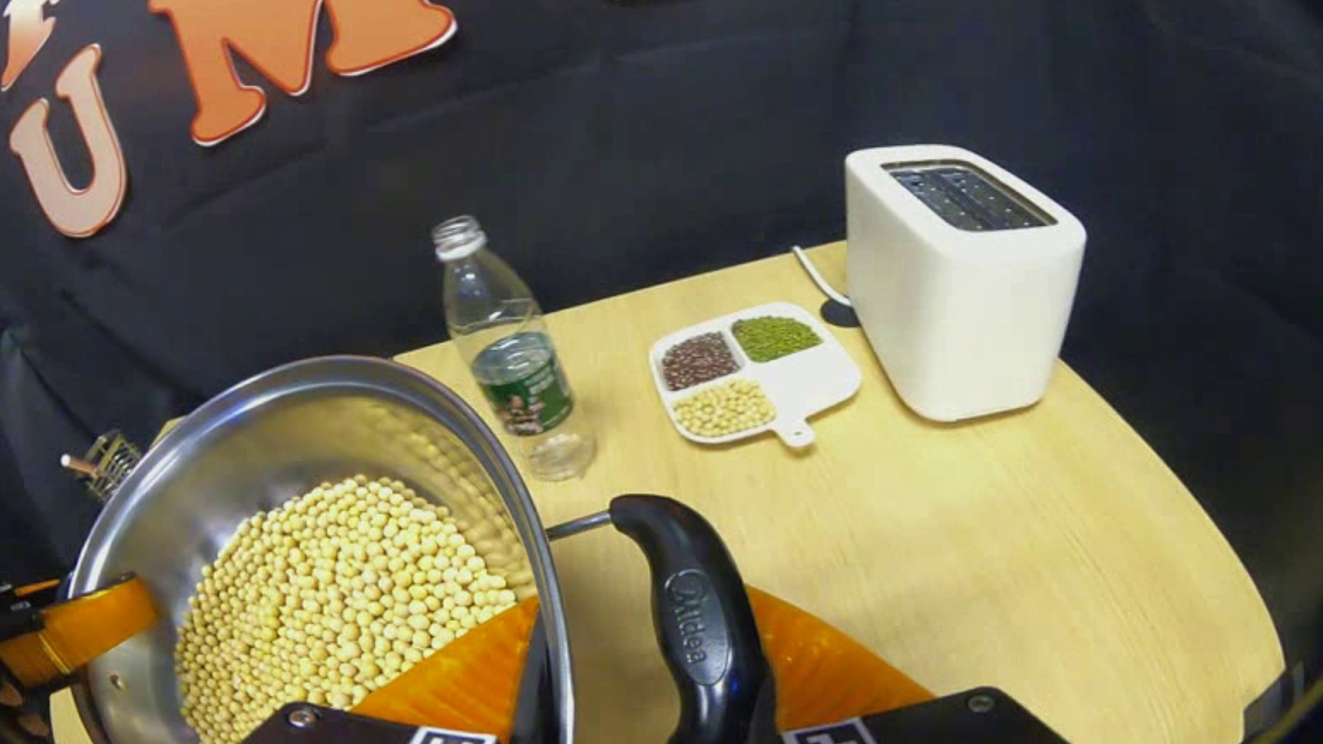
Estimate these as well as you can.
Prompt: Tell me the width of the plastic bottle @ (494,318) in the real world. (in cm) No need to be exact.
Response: Something like 5 centimetres.

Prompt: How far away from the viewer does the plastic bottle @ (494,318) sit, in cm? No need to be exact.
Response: 31 centimetres, roughly.

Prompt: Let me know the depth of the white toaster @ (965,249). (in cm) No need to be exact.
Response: Roughly 26 centimetres.

